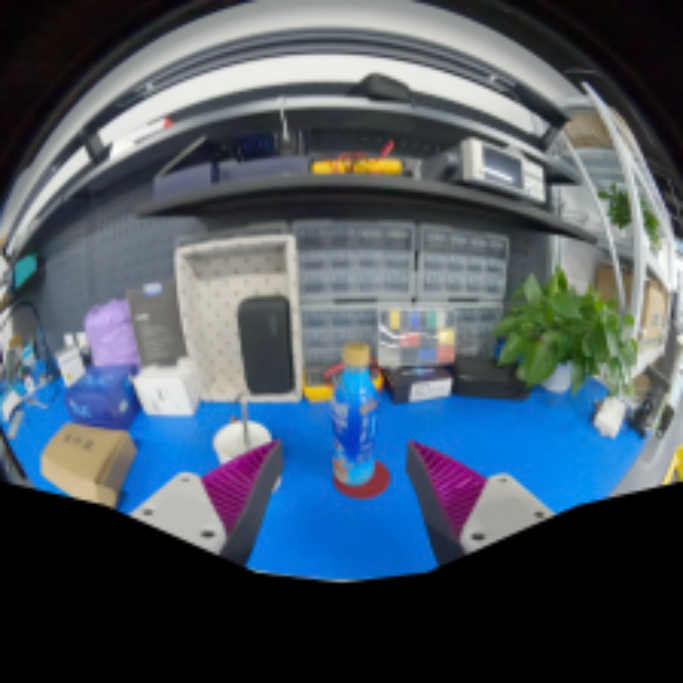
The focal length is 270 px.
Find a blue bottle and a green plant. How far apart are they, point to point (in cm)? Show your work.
Blue bottle: at (355, 404), depth ~ 30.5 cm
Green plant: at (553, 324), depth ~ 50.1 cm
Gap in the image plane ~ 51.7 cm
Depth gap = 50.1 - 30.5 = 19.6 cm
Total distance = sqrt(gap in the image plane**2 + depth gap**2) = sqrt(51.7**2 + 19.6**2) = 55.3 cm
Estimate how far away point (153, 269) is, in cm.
67.1
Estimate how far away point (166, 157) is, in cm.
51.3
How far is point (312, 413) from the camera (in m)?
0.538
